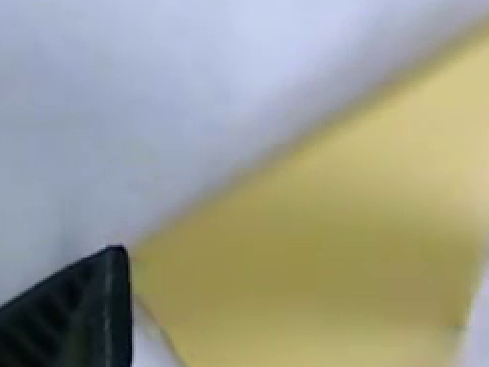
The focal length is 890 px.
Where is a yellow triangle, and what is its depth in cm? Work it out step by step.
Location: (310, 293)
Edges: (188, 215), (468, 301)
Apparent size = sqrt((468 - 188)^2 + (301 - 215)^2) = 293 px
Real size: about 4.2 cm
Depth = focal length * real size / apparent size = 890 * 4.2 / 293 = 12.8 cm
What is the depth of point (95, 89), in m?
0.124
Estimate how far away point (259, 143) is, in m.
0.124
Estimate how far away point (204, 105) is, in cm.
12.4
